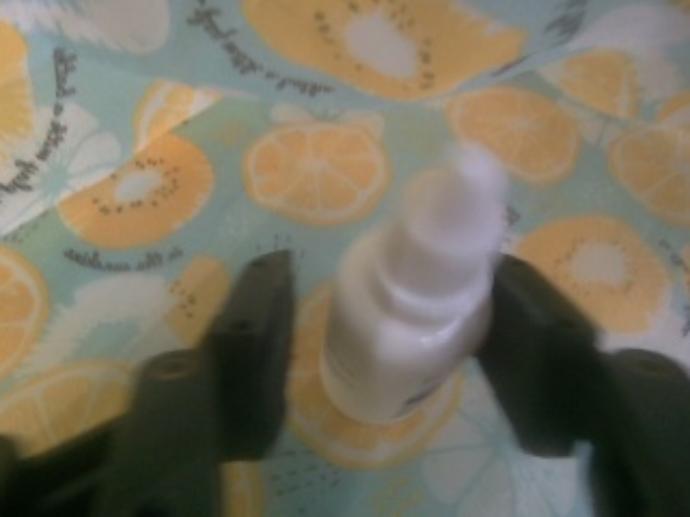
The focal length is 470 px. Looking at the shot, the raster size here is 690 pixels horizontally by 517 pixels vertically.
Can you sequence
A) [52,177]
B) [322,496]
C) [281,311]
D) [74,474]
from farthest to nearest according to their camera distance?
[52,177] > [322,496] > [281,311] > [74,474]

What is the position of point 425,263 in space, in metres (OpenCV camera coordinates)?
(0.013, 0.001, 0.074)

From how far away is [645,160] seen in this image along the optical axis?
170 millimetres

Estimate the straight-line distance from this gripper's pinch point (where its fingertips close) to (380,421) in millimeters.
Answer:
34

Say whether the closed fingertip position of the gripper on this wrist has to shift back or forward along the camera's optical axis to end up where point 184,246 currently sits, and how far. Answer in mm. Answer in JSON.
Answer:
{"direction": "forward", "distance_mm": 24}

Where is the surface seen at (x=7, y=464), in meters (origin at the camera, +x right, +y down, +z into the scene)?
(-0.040, 0.025, 0.055)

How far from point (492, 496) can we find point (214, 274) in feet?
0.301

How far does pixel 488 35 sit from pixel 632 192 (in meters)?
0.081

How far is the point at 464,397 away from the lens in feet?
0.397

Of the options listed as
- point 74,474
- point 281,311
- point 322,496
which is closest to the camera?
point 74,474

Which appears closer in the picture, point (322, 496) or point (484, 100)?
point (322, 496)

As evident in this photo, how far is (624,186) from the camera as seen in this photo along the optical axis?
165 mm

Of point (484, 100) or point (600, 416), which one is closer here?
point (600, 416)

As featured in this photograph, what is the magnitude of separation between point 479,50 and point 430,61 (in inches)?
0.79

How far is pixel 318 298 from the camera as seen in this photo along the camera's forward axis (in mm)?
136

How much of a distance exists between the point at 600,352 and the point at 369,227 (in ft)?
0.288

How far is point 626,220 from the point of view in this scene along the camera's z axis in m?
0.158

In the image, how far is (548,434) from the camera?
0.256 ft

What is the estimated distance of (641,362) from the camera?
2.75 inches

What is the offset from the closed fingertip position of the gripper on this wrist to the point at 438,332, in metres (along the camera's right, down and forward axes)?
(0.008, 0.005, -0.034)

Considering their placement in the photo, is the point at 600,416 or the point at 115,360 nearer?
the point at 600,416

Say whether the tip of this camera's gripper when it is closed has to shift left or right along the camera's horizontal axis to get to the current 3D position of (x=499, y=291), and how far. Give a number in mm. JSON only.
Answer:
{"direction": "right", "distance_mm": 21}

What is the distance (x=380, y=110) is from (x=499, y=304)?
10.8cm

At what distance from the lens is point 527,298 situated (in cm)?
8.3

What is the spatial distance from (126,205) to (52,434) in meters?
0.068

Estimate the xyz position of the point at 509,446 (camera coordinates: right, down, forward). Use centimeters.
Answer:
(4.0, 4.6, 11.5)

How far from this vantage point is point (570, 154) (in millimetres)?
171
